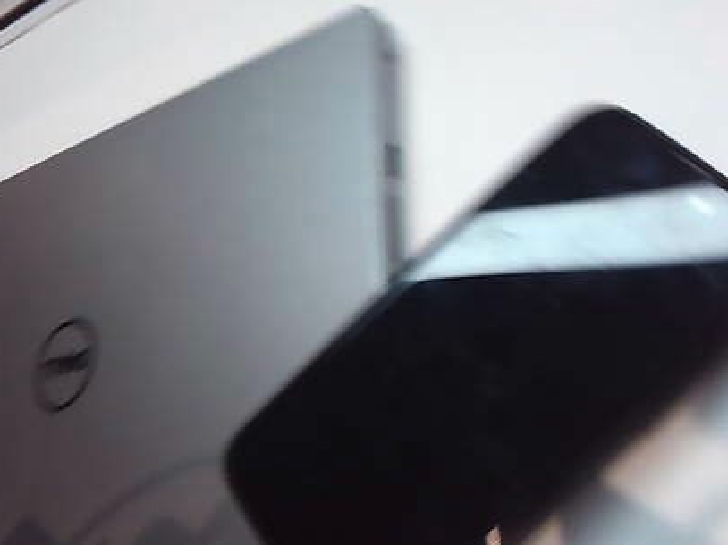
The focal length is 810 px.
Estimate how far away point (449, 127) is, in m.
0.29
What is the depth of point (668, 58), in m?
0.25
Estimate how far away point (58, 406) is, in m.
0.35
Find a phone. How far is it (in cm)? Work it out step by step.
Pixel: (516, 374)
Endpoints: (408, 265), (594, 475)
Apparent size = √((594 − 408)² + (475 − 265)²) = 281 px
Physical size ≈ 8.1 cm
Depth = focal length × physical size / apparent size = 810 × 8.1 / 281 = 23.3 cm
